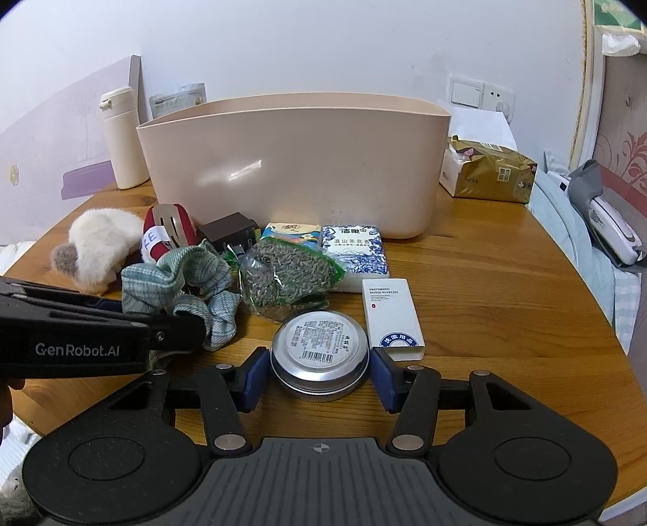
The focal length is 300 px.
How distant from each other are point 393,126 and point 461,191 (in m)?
0.209

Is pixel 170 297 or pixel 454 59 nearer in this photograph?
pixel 170 297

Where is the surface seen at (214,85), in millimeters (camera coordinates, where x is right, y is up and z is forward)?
(-266, 501, 607)

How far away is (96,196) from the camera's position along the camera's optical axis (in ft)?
1.423

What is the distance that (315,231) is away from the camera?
247mm

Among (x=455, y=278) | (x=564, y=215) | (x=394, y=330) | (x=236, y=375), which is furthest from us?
(x=564, y=215)

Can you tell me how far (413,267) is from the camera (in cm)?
24.3

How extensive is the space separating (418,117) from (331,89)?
53.0 centimetres

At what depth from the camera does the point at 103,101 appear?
32.6 cm

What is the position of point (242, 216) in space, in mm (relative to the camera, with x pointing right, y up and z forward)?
(-66, 59, 249)

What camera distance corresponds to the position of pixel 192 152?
222mm

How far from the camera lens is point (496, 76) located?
49.7cm

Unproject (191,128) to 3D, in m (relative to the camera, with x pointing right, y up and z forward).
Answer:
(-0.104, 0.127, 0.206)

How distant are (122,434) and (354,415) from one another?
0.383 feet

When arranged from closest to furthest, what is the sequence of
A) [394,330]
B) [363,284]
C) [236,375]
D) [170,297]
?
[236,375] → [170,297] → [394,330] → [363,284]

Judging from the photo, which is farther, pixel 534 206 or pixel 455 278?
pixel 534 206

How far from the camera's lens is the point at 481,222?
0.310 metres

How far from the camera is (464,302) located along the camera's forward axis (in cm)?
20.8

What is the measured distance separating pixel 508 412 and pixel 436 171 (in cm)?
21.1

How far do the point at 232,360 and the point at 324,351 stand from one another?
0.223ft

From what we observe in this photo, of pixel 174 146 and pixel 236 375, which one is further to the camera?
pixel 174 146

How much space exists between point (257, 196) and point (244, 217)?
0.021m

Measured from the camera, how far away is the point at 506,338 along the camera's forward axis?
7.05 inches
